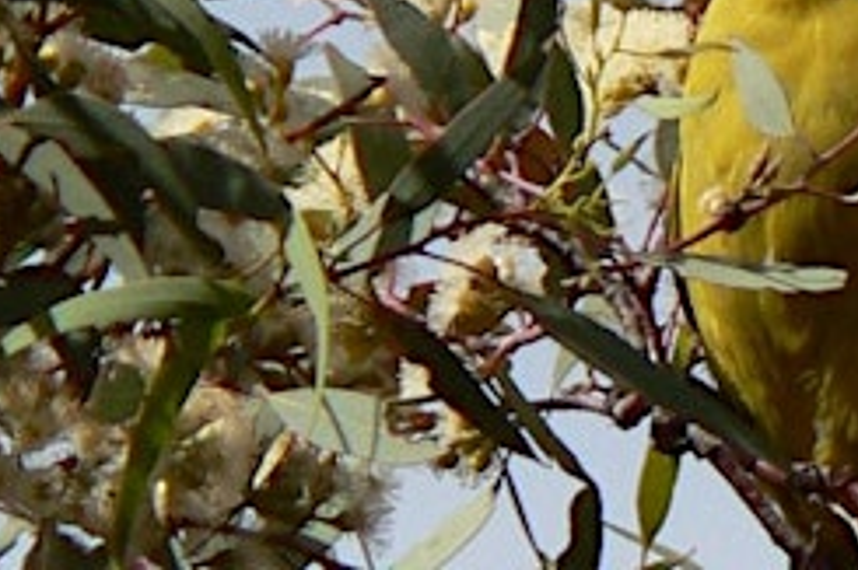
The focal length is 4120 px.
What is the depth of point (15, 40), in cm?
72.9
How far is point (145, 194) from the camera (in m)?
0.734
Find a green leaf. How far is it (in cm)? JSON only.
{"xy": [642, 372], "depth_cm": 77.7}
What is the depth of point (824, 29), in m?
1.047
